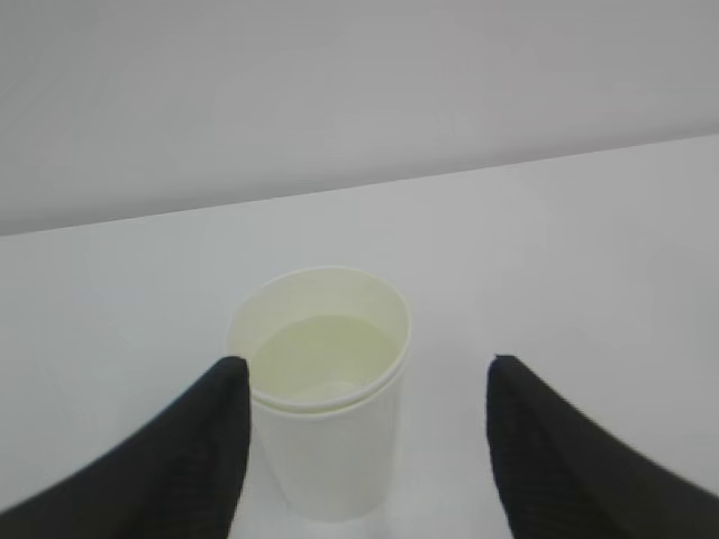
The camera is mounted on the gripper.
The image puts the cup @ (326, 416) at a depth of 17.5 centimetres.
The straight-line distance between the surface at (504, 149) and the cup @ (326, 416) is 39.2 centimetres.
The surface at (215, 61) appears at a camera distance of 41.0 centimetres.
